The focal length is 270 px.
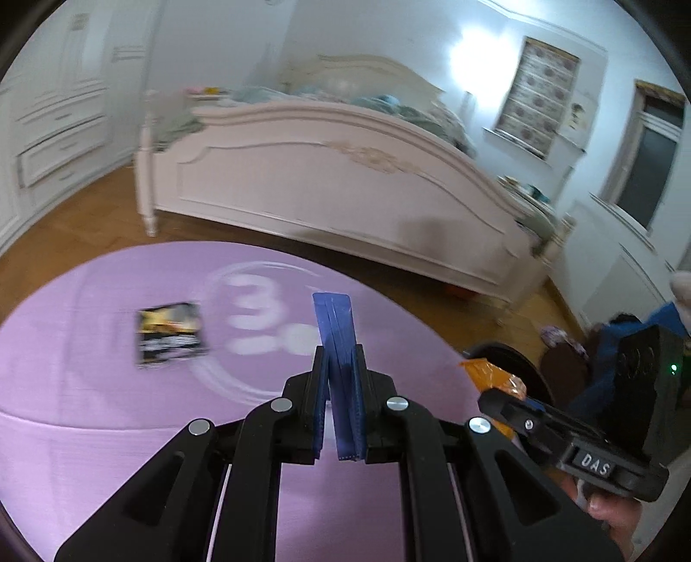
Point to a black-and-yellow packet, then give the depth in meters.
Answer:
(171, 333), 0.190 meters

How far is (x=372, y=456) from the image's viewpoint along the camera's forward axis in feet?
0.217

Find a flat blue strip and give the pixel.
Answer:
(335, 342)

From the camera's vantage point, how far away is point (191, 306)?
0.215 meters

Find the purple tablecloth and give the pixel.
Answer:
(87, 411)

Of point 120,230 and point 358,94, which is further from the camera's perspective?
point 358,94

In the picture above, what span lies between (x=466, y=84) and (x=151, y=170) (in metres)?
2.964

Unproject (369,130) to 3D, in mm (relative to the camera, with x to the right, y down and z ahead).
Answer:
(97, -521, 763)

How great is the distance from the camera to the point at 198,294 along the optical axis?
0.226 meters

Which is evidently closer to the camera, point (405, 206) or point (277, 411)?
point (277, 411)

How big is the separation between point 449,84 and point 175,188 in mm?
2769

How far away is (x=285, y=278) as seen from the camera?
266 mm

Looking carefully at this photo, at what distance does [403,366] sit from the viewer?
227 mm

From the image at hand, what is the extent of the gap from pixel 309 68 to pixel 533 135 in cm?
240.0

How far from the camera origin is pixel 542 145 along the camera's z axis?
1.782m

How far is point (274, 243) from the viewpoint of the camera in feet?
4.122

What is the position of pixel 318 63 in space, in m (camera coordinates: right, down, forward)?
(-0.218, -2.336, 2.027)

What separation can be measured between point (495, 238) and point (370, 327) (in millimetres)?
992

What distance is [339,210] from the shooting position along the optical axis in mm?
978
